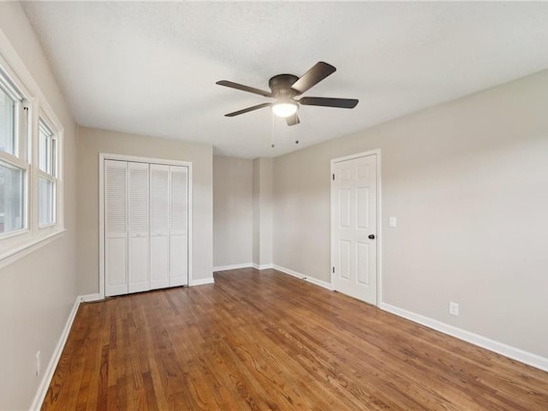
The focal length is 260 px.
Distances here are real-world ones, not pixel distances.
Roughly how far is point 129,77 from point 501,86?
131 inches

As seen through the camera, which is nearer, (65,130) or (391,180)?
(65,130)

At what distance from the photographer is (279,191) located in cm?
564

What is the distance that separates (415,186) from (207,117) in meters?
2.62

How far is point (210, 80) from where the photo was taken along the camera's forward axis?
7.62 ft

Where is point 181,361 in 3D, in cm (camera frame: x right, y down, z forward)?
(-79, 134, 225)

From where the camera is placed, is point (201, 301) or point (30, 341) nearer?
point (30, 341)

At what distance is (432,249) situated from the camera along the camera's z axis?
2.99 meters

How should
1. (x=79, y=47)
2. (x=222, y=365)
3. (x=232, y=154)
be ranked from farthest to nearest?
(x=232, y=154), (x=222, y=365), (x=79, y=47)

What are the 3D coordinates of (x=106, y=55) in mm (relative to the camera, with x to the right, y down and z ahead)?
(-1248, -1117, 1934)

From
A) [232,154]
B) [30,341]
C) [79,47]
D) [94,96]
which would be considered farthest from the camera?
[232,154]

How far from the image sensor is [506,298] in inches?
96.4

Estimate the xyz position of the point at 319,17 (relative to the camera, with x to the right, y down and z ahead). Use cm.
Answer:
(27, -112, 159)

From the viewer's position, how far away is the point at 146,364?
220 centimetres

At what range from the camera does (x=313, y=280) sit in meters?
4.73

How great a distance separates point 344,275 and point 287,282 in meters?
1.12

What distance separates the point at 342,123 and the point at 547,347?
292 cm

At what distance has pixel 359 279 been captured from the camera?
3848mm

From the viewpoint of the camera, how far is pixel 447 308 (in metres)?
2.85

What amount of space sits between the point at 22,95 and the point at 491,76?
3.50 metres

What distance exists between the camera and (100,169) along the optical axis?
3.70 meters

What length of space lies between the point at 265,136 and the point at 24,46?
9.55 feet

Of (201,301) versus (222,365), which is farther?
(201,301)
